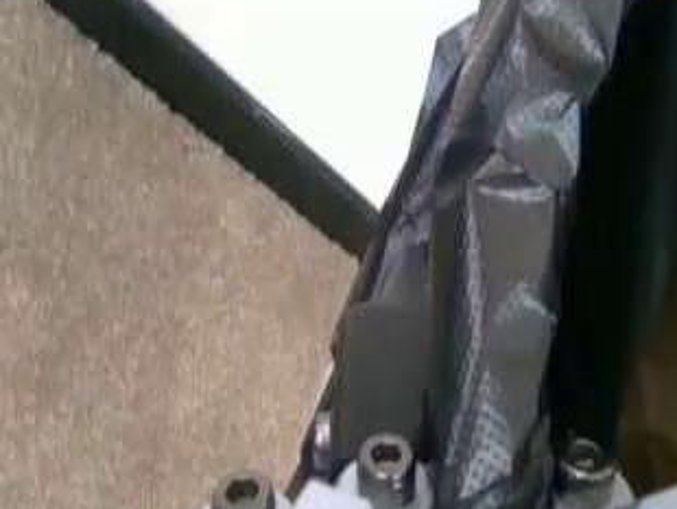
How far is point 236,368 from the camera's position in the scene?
1.740 feet

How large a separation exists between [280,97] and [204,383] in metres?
0.17

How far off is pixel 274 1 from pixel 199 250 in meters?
0.15

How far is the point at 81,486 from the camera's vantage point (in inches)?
17.14

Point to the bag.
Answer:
[538,241]

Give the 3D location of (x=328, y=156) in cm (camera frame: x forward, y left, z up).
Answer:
(57.7, 0.7, 5.8)

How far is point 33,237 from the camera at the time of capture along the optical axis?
447 millimetres

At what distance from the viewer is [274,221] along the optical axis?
1.913 feet

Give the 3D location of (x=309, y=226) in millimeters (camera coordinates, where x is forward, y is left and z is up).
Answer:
(608, 24, 17)

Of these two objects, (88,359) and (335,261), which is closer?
(88,359)

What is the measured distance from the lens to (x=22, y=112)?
457 mm

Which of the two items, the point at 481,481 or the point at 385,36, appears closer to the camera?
the point at 481,481

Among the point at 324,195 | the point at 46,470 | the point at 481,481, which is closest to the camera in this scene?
the point at 481,481

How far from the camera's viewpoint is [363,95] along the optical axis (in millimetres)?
523

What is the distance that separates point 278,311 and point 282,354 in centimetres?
2.7

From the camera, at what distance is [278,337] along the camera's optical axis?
0.56 m

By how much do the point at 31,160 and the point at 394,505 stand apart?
16.45 inches

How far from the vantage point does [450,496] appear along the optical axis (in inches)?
3.52
